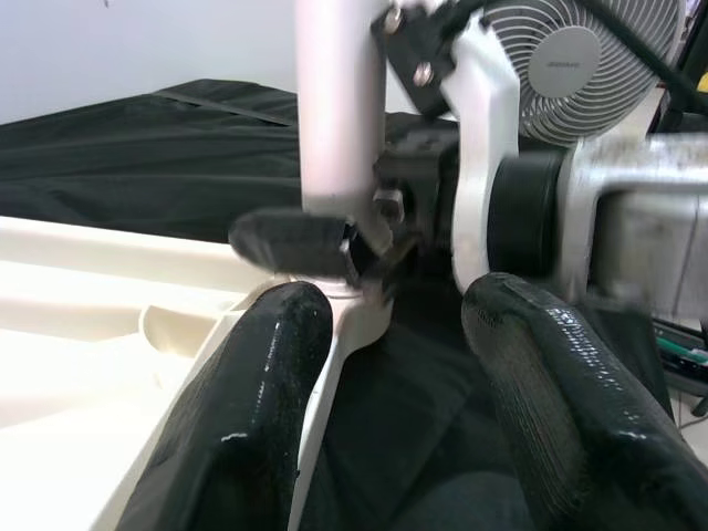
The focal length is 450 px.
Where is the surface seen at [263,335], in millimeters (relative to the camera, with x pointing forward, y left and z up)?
(72, 15, -11)

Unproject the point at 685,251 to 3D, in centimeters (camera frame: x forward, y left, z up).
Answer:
(11.3, -8.3, 0.3)

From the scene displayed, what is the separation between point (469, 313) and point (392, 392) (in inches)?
5.66

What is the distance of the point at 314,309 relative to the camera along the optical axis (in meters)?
0.091

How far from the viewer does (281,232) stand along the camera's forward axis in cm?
15.4

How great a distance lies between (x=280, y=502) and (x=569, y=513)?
4.1cm

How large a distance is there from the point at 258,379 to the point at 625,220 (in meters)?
0.108

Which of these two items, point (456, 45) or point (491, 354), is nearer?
point (491, 354)

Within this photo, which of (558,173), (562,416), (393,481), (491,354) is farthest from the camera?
(393,481)

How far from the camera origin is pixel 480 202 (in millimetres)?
136

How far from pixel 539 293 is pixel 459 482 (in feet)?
0.480

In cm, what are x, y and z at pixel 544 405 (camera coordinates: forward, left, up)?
(6.5, -2.7, -2.0)

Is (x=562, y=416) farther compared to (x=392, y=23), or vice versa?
(x=392, y=23)

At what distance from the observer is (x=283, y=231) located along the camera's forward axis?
15.4cm

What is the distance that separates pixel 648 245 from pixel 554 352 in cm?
7.4

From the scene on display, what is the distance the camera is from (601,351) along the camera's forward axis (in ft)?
0.214

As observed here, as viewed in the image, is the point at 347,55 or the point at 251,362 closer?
the point at 251,362

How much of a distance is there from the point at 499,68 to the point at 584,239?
5.7cm

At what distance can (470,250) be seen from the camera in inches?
5.50

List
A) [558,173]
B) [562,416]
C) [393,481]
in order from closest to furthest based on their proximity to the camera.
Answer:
[562,416], [558,173], [393,481]

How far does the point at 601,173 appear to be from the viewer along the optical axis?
4.83 inches

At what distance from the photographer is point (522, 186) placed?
0.135 metres

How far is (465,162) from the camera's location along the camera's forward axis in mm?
140
